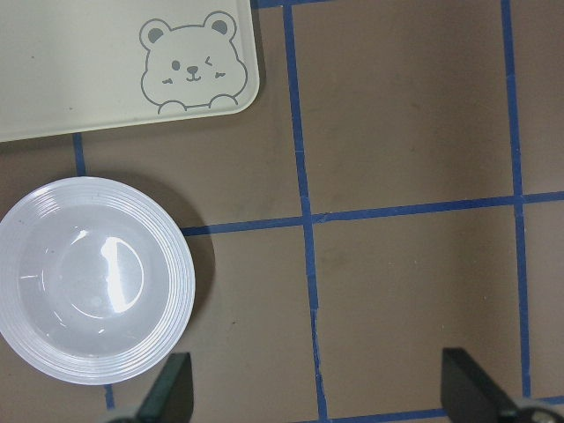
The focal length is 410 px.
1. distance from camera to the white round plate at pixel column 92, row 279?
46.4 cm.
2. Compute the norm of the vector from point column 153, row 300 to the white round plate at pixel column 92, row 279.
7.4 cm.
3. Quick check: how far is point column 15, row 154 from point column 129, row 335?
23.9 cm.
